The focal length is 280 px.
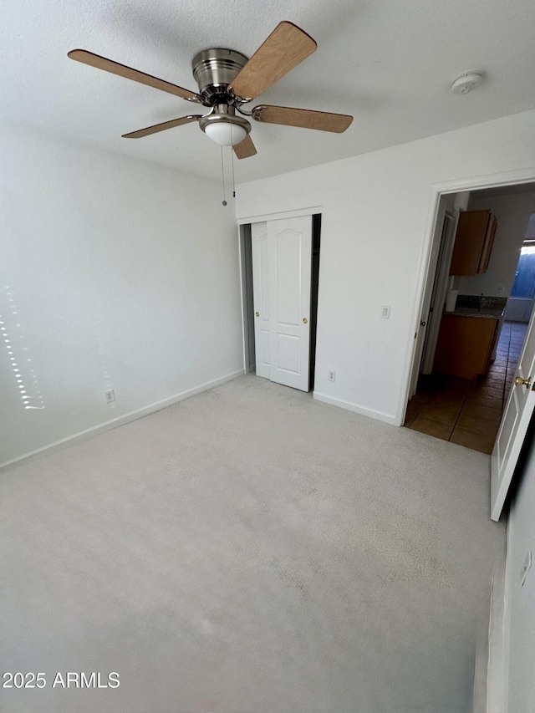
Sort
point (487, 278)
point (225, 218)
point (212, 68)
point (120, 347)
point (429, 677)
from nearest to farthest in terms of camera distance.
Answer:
point (429, 677) < point (212, 68) < point (120, 347) < point (225, 218) < point (487, 278)

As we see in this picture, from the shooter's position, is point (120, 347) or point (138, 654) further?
point (120, 347)

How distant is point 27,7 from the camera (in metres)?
1.02

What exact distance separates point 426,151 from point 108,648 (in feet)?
11.5

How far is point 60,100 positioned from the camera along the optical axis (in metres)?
1.62

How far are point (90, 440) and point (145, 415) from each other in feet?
1.81

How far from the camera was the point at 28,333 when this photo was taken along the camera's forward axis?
2201mm

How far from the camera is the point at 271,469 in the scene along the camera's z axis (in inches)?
87.4

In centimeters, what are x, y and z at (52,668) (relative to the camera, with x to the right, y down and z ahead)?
(-86, 125, 113)

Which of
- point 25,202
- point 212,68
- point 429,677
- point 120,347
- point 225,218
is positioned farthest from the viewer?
point 225,218

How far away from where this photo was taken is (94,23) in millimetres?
1108

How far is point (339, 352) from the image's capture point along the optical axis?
3029mm

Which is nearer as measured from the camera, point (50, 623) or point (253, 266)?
point (50, 623)

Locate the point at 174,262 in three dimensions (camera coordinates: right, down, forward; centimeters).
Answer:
(-98, -100, 296)

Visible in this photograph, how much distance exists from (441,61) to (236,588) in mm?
2715

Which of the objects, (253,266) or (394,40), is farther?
(253,266)

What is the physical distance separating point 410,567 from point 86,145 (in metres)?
3.64

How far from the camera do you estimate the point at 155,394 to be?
312cm

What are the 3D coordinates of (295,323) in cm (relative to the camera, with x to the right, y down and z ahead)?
(34, -40, 340)

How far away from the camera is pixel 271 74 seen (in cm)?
106

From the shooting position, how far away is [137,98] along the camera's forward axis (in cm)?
158

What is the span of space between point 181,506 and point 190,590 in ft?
1.82

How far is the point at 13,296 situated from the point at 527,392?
3398 millimetres
